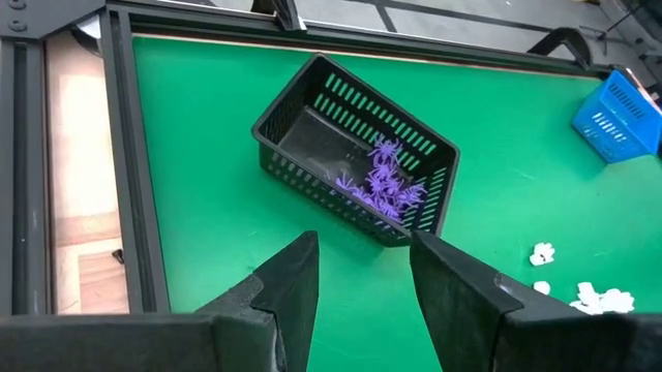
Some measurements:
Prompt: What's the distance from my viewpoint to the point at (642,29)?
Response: 412.4 centimeters

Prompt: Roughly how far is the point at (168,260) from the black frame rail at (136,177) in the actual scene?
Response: 5.6 centimeters

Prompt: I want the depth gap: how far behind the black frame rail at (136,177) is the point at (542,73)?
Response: 38.6 centimeters

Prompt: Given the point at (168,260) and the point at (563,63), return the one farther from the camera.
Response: the point at (563,63)

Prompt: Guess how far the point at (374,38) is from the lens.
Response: 39.0 centimeters

